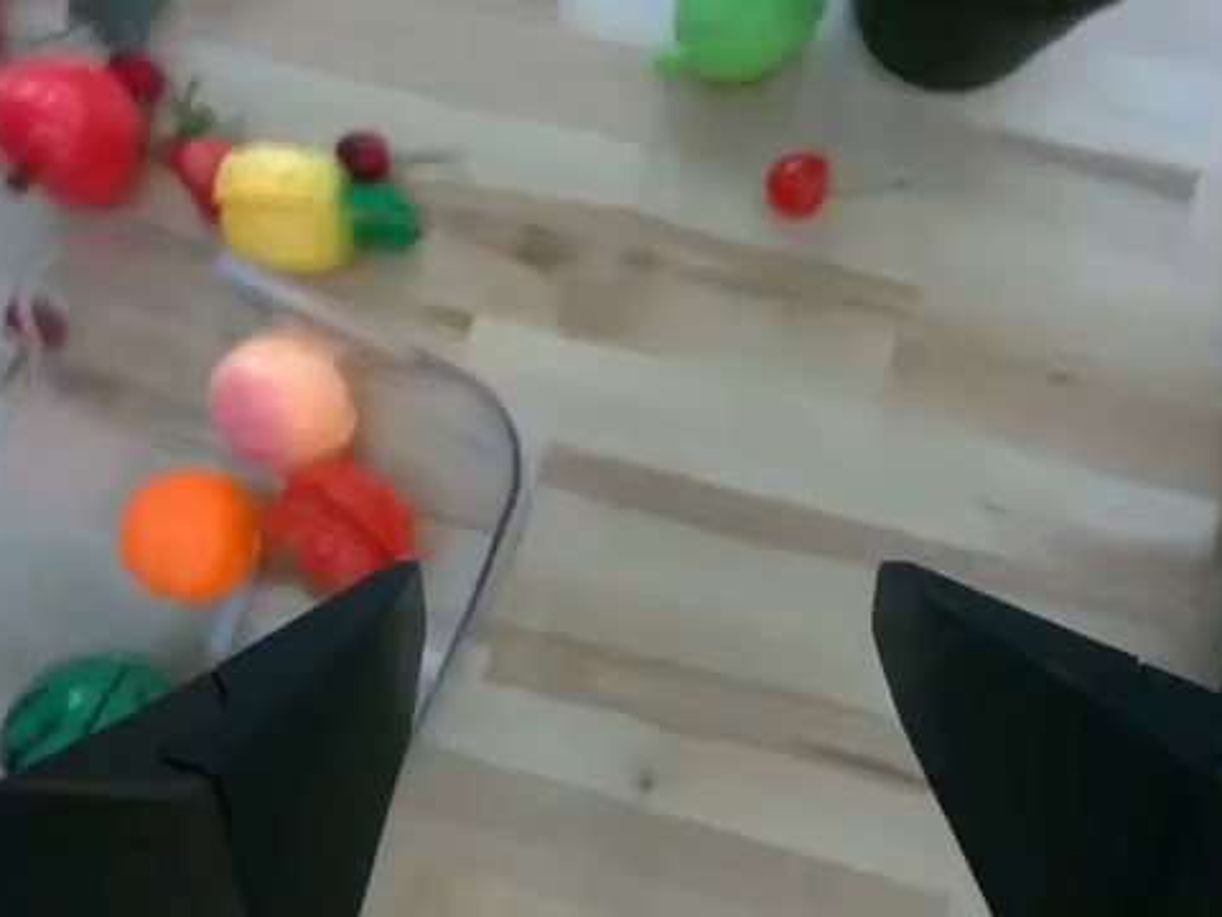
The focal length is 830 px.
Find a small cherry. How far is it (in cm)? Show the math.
Position in the image: (800, 179)
Edge pixels: (765, 187), (831, 187)
Span in pixels = 831 - 765 = 66 px
Real span ≈ 2.6 cm
Distance from the camera = focal length * real span / span in pixels = 830 * 2.6 / 66 = 32.7 cm
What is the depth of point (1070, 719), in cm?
7.2
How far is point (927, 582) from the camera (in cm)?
9.9
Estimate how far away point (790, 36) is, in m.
0.33
